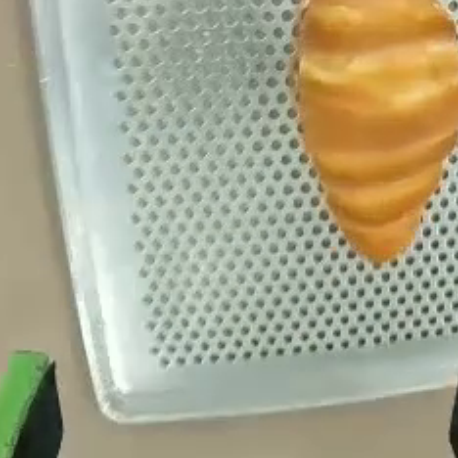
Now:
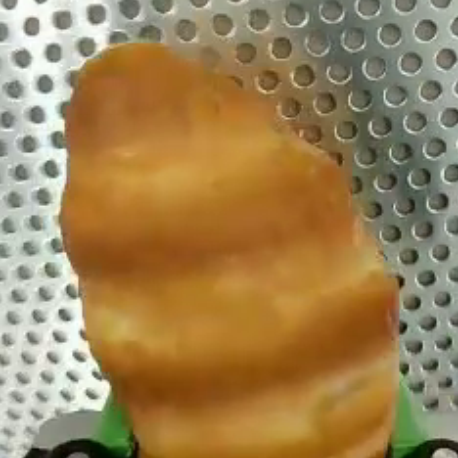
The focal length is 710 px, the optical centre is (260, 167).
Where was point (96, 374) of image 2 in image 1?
[247, 131]
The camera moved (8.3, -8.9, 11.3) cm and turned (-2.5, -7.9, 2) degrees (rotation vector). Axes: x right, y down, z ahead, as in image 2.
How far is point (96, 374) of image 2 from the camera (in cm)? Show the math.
Match in image 1: (247, 131)
Lens distortion: too large to triangulate
Estimated depth ≈ 19.4 cm
